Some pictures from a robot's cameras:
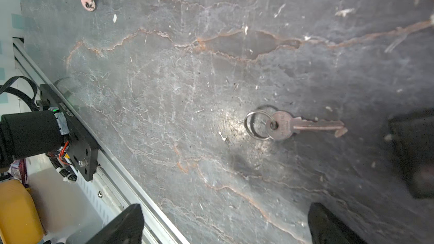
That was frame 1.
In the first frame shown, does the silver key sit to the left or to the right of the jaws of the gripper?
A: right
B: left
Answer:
A: right
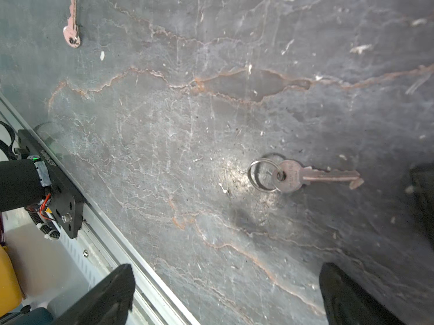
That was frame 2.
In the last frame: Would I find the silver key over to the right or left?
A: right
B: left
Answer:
A: right
